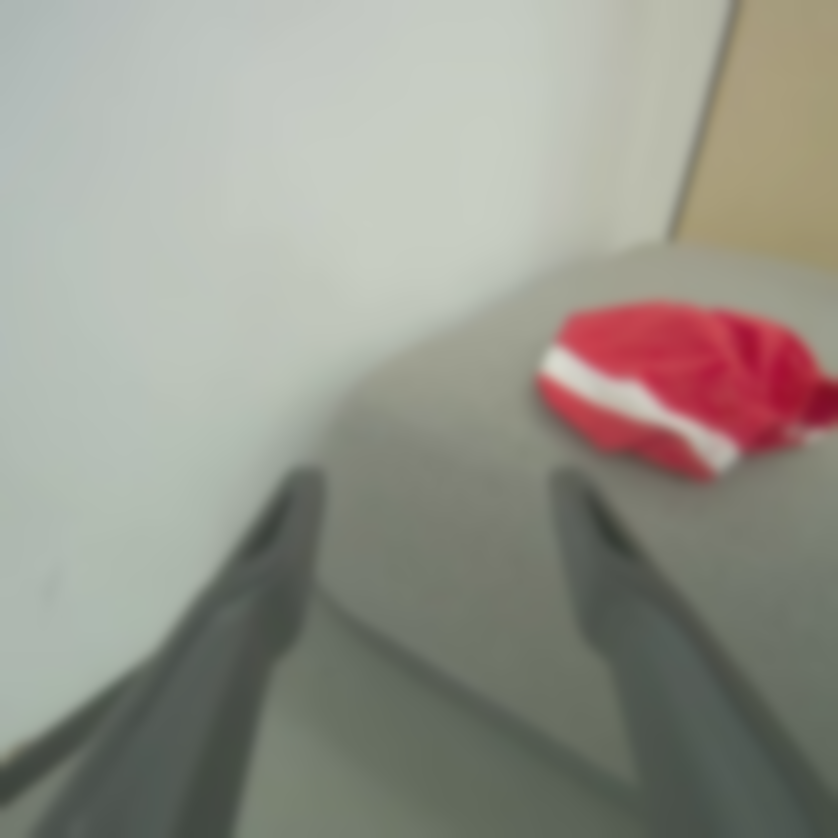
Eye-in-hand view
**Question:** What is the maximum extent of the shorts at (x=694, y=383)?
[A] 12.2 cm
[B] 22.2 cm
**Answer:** B

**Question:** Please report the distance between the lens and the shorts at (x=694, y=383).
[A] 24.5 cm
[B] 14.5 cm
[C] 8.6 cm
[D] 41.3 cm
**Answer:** D

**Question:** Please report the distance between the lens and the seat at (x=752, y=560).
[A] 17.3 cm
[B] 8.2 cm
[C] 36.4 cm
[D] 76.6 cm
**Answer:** C

